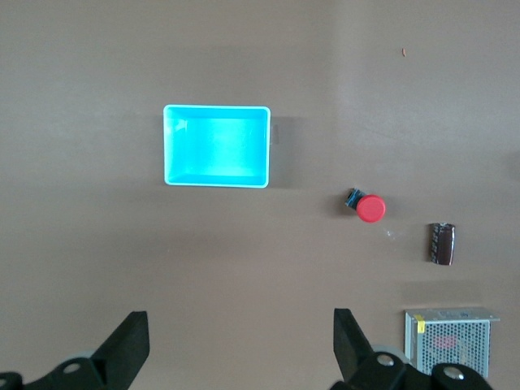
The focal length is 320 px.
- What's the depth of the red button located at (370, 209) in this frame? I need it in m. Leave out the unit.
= 0.422
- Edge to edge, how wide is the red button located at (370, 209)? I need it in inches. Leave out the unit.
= 1.5
